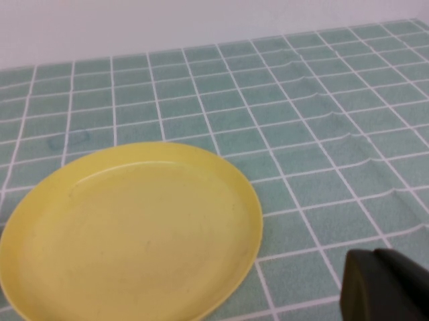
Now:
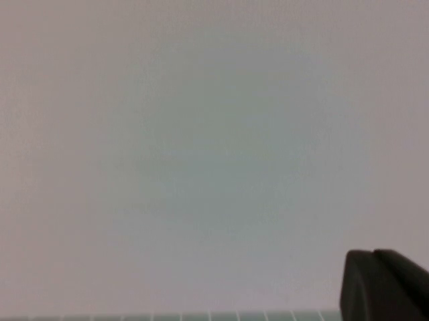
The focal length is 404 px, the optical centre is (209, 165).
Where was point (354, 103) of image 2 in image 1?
out of view
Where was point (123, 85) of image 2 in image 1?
out of view
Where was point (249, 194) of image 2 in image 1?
out of view
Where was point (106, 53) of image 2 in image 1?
out of view
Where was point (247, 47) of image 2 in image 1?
out of view
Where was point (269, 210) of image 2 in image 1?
out of view
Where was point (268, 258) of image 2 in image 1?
out of view
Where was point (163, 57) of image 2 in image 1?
out of view
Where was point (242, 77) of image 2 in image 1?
out of view
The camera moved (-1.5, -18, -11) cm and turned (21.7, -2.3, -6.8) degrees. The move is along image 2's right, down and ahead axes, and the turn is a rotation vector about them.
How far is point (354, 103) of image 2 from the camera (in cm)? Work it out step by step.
In image 1: out of view, so can't triangulate
Depth by eye: about 52.4 cm
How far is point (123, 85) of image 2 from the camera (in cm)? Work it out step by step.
In image 1: out of view, so can't triangulate
Depth by eye: about 50.1 cm
